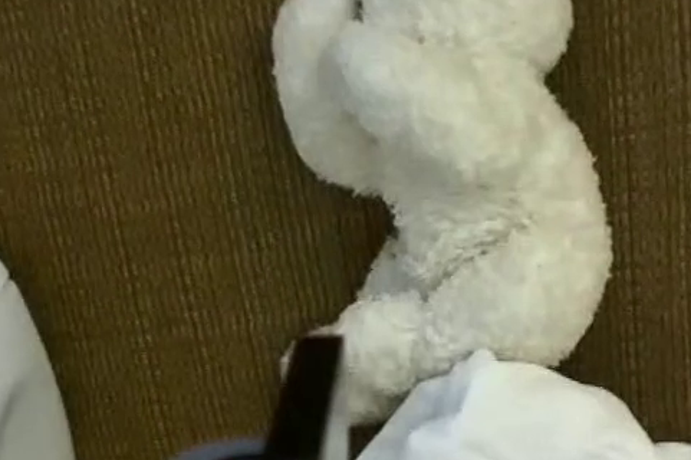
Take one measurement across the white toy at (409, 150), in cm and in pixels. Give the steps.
Actual span: about 9.3 cm
Edge pixels: (311, 169), (569, 120)
Span in pixels = sqrt((569 - 311)^2 + (169 - 120)^2) = 263 px
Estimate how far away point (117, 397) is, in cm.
41.8
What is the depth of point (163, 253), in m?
0.402
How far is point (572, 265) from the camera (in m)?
0.346
